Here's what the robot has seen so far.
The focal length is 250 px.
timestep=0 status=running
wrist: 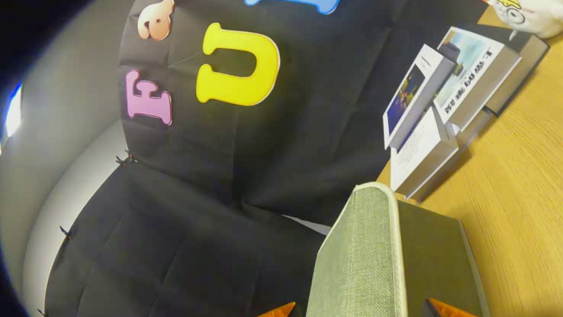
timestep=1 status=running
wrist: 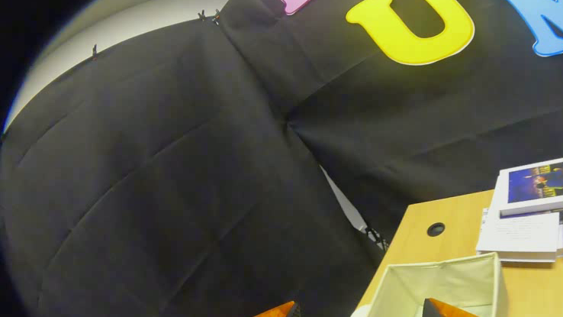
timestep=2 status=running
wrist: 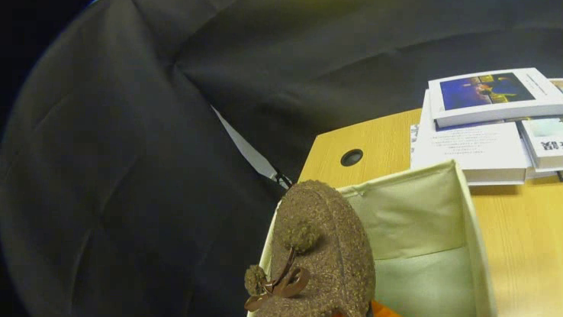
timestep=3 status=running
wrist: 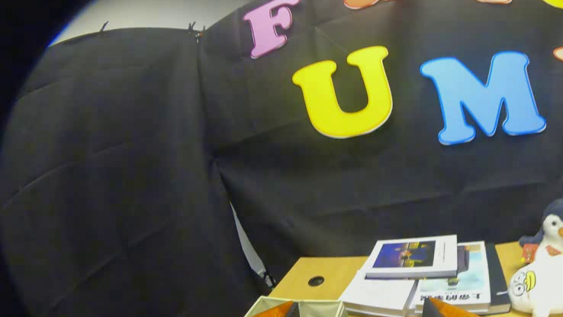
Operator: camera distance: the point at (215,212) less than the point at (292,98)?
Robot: no
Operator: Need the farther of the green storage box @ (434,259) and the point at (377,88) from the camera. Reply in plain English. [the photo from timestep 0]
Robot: The point at (377,88) is farther.
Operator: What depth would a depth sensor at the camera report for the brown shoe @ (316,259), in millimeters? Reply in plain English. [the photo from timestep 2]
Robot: 127 mm from the camera.
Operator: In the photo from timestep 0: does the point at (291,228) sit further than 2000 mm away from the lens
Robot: no
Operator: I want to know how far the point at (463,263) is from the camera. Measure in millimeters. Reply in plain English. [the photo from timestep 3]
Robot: Close to 413 mm.
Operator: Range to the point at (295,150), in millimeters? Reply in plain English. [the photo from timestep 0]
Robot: It's 920 mm away.
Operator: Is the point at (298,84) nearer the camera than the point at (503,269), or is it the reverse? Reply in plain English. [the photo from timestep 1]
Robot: The point at (503,269) is closer to the camera.
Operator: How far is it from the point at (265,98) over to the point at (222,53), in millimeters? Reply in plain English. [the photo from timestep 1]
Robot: They're about 315 mm apart.
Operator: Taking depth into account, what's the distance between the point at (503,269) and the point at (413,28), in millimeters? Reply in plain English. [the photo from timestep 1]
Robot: Close to 726 mm.
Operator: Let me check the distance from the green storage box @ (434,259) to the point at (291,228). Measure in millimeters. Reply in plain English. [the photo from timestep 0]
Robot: Estimated: 865 mm.
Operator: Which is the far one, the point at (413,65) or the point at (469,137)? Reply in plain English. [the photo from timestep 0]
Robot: The point at (413,65) is more distant.
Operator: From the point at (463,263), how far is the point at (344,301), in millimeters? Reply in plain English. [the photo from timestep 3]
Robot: Approximately 306 mm.
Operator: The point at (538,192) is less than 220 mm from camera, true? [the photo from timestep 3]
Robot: no
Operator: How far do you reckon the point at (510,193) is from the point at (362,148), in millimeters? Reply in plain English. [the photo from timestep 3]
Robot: Looks like 507 mm.
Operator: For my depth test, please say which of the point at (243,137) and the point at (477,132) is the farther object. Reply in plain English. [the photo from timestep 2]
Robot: the point at (243,137)
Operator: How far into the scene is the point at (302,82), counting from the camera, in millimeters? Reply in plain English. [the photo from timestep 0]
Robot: Its depth is about 758 mm.
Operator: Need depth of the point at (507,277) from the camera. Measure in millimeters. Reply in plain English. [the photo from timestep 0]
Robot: Somewhere near 154 mm.
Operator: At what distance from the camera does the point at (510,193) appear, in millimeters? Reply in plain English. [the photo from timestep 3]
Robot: Maybe 506 mm.
